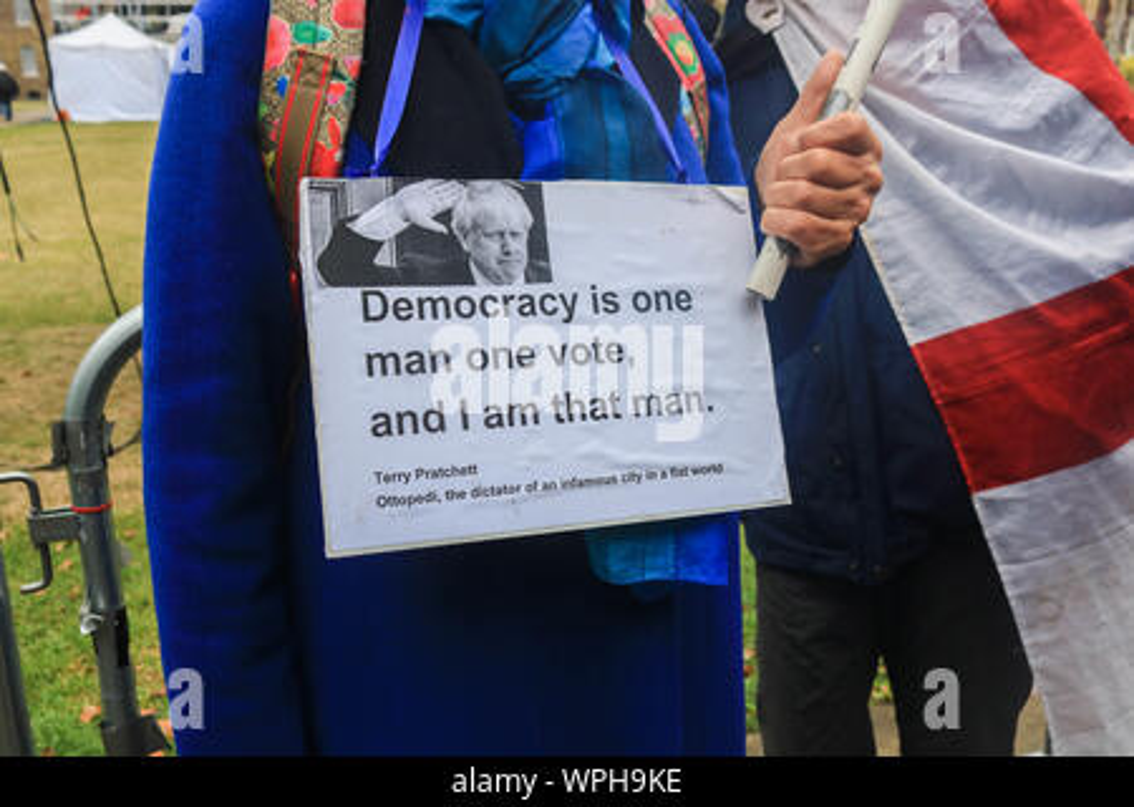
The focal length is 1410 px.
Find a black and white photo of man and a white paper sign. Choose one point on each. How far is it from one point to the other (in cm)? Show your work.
Black and white photo of man: pixel (442, 238), depth ≈ 120.8 cm
White paper sign: pixel (532, 356), depth ≈ 123.2 cm
Gap in the image plane ≈ 12.7 cm
Depth gap = 123.2 - 120.8 = 2.4 cm
Straight-line distance = sqrt(gap in the image plane^2 + depth gap^2) = sqrt(12.7^2 + 2.4^2) = 12.9 cm
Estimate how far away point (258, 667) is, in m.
1.32
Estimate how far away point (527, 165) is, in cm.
126.8
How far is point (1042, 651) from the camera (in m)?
1.75
